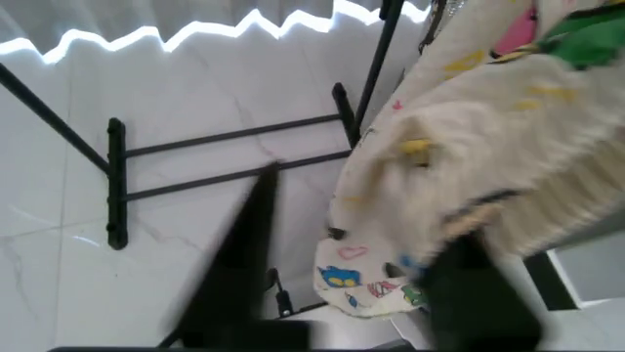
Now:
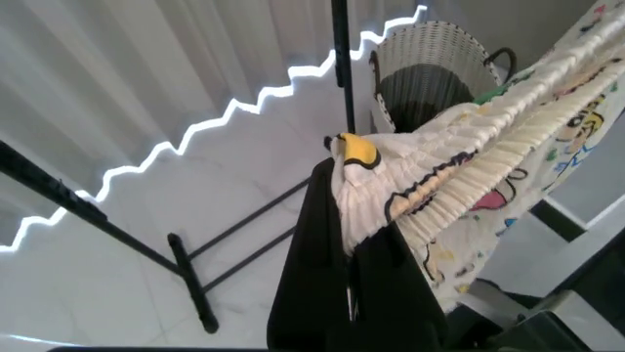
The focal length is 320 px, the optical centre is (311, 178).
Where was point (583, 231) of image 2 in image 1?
[574, 307]
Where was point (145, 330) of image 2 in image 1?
[41, 216]
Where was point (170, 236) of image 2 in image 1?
[113, 121]
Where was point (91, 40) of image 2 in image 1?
out of view
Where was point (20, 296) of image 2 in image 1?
out of view
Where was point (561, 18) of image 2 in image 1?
out of view
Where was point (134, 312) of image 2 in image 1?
[36, 190]
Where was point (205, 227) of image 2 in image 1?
[159, 128]
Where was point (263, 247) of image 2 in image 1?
[214, 178]
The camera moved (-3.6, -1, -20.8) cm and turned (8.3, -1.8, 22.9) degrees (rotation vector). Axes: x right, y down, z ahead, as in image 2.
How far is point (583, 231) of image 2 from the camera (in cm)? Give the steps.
Same point in image 1: (574, 307)
Lens distortion: small
Corrected for the turn = (574, 307) rotated by (-8.3, 1.8, -22.9) degrees = (646, 240)
Disparity in x = 646 - 583 = 63 px
Pixels from centre = 646 - 311 = 335 px
Depth = (focal length * move right - pixels from centre * move ahead) / disparity = (320 * (-3.6) - 335 * (-20.8)) / 63 = (-1152 - (-6968)) / 63 = 5816 / 63 = 92.3 cm
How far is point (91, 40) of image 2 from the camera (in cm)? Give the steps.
Same point in image 1: out of view, so can't triangulate
Estimated depth: about 99.1 cm
